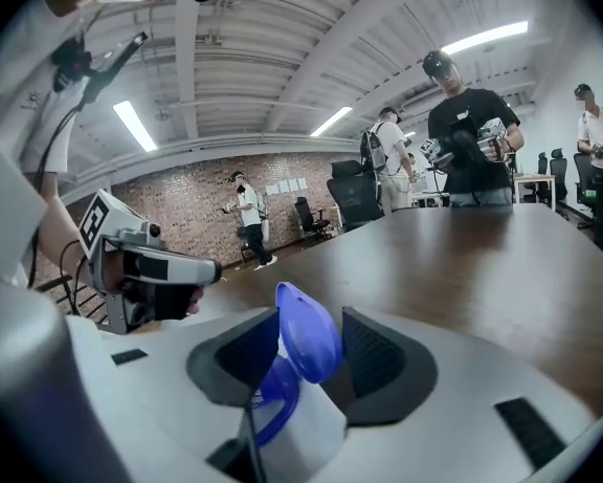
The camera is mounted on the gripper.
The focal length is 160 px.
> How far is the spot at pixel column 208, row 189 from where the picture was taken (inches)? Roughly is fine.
118 in
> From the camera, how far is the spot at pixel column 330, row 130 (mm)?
3757 mm
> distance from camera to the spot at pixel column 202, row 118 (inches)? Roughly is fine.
88 in
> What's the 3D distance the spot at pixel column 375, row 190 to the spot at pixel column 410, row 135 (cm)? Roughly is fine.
473 cm
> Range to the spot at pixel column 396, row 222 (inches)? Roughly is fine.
25 in
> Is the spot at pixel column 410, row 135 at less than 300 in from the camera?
Yes
